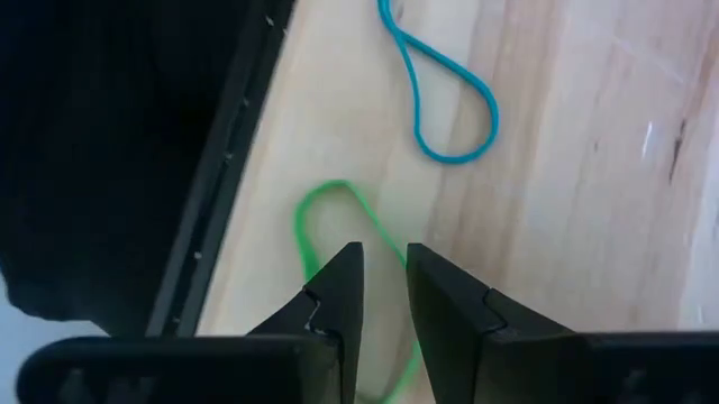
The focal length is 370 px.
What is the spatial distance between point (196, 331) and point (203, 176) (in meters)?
0.057

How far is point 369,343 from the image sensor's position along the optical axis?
11.5 centimetres

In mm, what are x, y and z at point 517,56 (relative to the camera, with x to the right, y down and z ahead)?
(51, -46, 117)

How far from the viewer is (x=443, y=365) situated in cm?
7.9

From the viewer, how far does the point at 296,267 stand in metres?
0.126

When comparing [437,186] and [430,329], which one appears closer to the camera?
[430,329]

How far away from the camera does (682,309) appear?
3.78 inches

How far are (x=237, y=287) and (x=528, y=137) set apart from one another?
0.110 meters

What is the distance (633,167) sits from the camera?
0.104m

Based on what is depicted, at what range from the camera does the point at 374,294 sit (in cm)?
11.8

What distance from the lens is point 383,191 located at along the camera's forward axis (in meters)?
0.122

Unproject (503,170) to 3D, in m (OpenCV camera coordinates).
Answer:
(0.045, -0.009, 0.113)

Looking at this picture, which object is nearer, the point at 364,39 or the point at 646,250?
the point at 646,250

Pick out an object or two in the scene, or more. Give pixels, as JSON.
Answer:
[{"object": "teal band", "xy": [451, 101]}, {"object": "green band", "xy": [326, 208]}]

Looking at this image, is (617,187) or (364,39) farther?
(364,39)

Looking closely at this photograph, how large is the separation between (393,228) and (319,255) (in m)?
0.027

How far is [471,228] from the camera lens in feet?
0.371

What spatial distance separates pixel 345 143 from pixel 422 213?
1.44 inches
